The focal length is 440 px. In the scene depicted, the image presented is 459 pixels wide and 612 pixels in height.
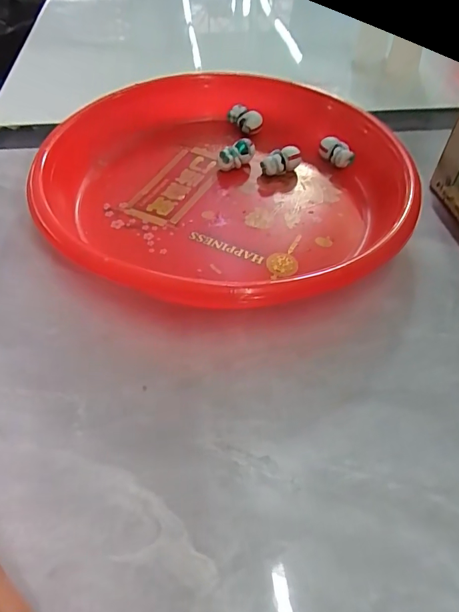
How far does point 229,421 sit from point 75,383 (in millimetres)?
63

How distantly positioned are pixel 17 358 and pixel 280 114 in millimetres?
218

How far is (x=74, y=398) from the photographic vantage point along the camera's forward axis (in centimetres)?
17.3

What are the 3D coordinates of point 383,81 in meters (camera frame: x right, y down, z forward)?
(0.134, -0.195, 0.384)

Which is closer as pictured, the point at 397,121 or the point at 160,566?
the point at 160,566

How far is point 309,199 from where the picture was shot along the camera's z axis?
0.255 m

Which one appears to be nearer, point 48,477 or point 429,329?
point 48,477

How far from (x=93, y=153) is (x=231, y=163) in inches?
3.25

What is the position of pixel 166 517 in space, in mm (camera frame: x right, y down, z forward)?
(-21, 70, 147)

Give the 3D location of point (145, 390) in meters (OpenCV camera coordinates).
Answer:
(-0.034, 0.034, 0.177)

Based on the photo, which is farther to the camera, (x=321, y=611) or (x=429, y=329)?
(x=429, y=329)

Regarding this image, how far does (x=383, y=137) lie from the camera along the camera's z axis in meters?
0.226

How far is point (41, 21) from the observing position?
1.938 ft

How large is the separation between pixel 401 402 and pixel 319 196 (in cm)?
13.2

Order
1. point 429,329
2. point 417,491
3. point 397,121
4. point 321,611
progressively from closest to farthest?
point 321,611 → point 417,491 → point 429,329 → point 397,121

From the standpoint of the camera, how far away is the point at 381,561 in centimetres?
14.0

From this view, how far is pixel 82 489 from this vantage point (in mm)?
151

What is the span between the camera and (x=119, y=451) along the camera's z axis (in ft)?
0.526

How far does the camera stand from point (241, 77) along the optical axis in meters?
0.293

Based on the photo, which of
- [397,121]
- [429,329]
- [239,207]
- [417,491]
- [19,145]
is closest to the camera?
[417,491]

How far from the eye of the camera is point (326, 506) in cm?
15.0
